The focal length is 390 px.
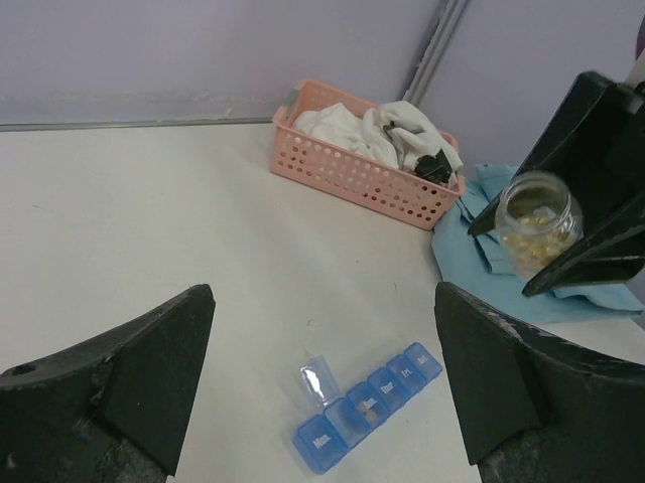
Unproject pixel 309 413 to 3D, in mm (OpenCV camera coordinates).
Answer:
(-17, 154, 350)

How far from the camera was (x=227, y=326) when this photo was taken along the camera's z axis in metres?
0.386

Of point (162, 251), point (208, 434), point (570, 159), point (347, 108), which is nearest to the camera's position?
point (570, 159)

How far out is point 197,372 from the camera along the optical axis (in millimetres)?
129

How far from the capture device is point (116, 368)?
3.14 inches

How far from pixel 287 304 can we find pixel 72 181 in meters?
0.294

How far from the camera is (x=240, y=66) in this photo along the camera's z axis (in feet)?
2.132

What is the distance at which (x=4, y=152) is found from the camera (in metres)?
0.457

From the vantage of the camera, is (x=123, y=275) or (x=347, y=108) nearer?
(x=123, y=275)

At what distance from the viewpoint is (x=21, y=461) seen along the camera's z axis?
5.9 cm

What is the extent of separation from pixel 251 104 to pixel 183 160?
8.63 inches

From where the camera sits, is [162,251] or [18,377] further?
[162,251]

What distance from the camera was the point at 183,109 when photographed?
25.28 inches

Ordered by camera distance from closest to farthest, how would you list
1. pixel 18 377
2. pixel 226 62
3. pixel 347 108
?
pixel 18 377, pixel 226 62, pixel 347 108

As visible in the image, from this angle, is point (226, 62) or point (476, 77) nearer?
point (226, 62)

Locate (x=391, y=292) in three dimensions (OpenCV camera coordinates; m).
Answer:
(0.078, 0.064, 0.492)

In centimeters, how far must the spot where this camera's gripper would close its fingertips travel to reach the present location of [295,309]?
28.5

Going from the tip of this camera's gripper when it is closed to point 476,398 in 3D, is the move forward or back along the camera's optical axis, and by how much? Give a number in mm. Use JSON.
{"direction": "back", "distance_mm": 42}

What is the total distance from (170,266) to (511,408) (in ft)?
1.277

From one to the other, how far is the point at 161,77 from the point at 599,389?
0.662m

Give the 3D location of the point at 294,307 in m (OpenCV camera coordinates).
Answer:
(-0.037, 0.072, 0.428)

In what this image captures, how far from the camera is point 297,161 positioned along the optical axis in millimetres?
574

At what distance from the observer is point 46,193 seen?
1.421ft

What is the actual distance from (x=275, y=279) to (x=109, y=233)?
0.185m

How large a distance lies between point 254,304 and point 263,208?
0.161m

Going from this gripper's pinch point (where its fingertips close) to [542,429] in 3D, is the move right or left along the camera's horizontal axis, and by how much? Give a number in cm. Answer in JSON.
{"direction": "right", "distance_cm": 4.3}

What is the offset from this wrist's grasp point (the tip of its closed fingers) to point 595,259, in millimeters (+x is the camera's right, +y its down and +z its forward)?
(167, -8, 92)
